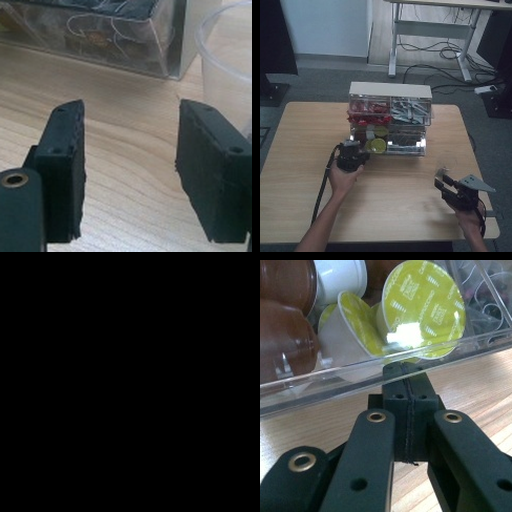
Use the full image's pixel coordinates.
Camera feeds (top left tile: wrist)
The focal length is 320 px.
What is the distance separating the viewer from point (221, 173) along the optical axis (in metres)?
0.077

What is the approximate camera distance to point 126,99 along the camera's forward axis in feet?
0.838

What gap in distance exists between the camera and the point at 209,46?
0.159 meters

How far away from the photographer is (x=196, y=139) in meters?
0.091

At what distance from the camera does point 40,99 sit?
0.867 feet

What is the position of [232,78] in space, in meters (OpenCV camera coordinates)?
(0.039, -0.018, 0.121)

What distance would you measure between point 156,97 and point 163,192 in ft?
0.281

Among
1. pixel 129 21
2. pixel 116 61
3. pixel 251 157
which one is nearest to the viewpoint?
pixel 251 157

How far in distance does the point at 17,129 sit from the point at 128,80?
0.325 ft

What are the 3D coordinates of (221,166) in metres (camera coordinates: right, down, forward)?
(0.022, 0.009, 0.077)

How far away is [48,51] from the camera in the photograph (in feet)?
1.014

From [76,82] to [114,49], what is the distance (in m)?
0.049

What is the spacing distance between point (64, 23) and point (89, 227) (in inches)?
5.78

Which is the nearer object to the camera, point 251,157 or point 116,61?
point 251,157

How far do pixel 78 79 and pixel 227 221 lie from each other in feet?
0.723

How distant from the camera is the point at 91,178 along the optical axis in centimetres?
20.6

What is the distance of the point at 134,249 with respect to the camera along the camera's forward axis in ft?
0.568

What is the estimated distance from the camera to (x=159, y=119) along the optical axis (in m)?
0.238

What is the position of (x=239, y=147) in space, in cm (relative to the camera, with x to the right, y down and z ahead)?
(2.6, 0.5, 7.7)

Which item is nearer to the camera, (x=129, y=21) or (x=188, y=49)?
(x=129, y=21)

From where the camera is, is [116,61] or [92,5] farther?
[116,61]

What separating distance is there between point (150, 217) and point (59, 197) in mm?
119

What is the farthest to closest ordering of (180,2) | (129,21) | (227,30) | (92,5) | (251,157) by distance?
(92,5), (180,2), (129,21), (227,30), (251,157)
